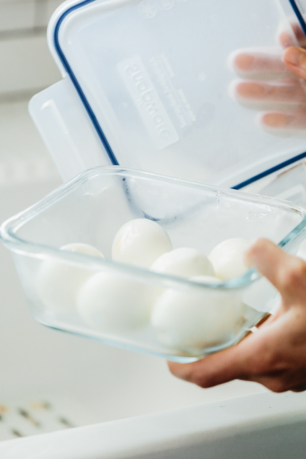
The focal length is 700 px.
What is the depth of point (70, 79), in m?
0.532
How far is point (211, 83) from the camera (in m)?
0.529
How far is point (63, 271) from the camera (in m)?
0.404
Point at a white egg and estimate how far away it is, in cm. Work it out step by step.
Position in the image: (196, 317)
Edges: (151, 323), (243, 310)
Size in the image = sqrt((243 - 151)^2 + (323 - 310)^2) = 93 px
True size: about 5.2 cm
Distance = focal length * true size / size in the image = 700 * 5.2 / 93 = 39.1 cm
